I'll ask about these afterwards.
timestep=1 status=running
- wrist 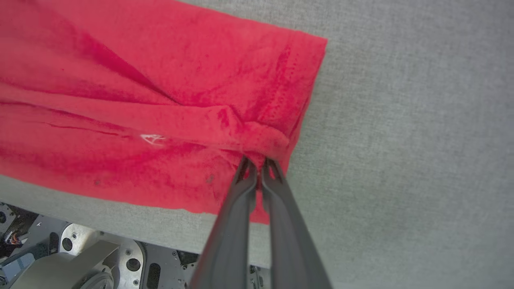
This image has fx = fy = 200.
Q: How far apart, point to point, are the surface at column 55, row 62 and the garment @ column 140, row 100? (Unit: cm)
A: 6.0cm.
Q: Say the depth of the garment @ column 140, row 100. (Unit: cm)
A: 11.7cm.
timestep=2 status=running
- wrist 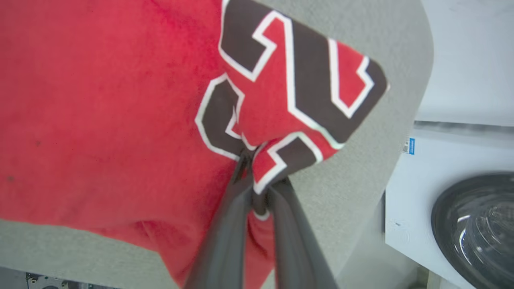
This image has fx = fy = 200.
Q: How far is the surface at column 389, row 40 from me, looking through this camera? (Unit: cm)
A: 22.8cm.
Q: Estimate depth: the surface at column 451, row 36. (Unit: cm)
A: 47.1cm.
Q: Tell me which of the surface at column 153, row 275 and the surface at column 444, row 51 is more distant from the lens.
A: The surface at column 444, row 51.
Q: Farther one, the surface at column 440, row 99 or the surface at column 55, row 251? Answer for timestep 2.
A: The surface at column 440, row 99.
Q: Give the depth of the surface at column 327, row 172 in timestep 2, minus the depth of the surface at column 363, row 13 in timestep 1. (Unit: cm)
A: 9.8cm.
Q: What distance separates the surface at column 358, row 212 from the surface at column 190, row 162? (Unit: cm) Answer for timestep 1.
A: 12.0cm.
